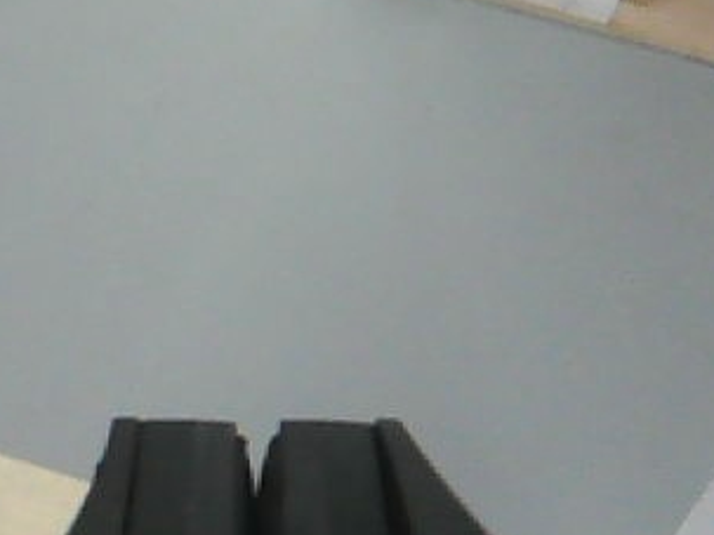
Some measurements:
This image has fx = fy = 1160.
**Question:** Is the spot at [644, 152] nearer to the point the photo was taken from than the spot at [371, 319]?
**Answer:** nope

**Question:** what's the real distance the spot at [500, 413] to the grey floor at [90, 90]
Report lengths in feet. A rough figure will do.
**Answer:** ~3 feet

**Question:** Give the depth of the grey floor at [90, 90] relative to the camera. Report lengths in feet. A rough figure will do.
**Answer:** ~7 feet

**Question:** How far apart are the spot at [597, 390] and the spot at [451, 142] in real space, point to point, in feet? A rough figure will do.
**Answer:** ~2 feet

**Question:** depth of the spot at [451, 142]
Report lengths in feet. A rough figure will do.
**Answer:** ~7 feet

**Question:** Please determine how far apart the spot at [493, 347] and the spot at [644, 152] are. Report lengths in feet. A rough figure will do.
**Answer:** ~2 feet

